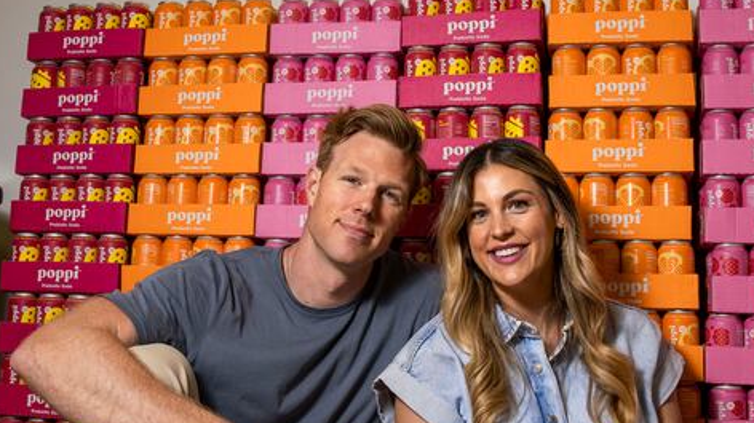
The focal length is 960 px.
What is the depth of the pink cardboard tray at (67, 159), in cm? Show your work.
Endpoints: (15, 160), (134, 159)
Real size ≈ 33.8 cm
Apparent size = √((134 - 15)² + (160 - 159)²) = 119 px
Distance from the camera = focal length · real size / apparent size = 960 · 33.8 / 119 = 272.7 cm
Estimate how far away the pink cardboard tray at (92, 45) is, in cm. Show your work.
Endpoints: (26, 47), (144, 42)
Real size ≈ 34.3 cm
Apparent size = √((144 - 26)² + (47 - 42)²) = 118 px
Distance from the camera = focal length · real size / apparent size = 960 · 34.3 / 118 = 279.1 cm
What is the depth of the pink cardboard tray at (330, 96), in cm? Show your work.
Endpoints: (263, 99), (396, 96)
Real size ≈ 35.6 cm
Apparent size = √((396 - 263)² + (99 - 96)²) = 133 px
Distance from the camera = focal length · real size / apparent size = 960 · 35.6 / 133 = 257.0 cm
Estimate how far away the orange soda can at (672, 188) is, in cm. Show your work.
Endpoints: (650, 189), (688, 189)
Real size ≈ 9.2 cm
Apparent size = 688 - 650 = 38 px
Distance from the camera = focal length · real size / apparent size = 960 · 9.2 / 38 = 232.4 cm
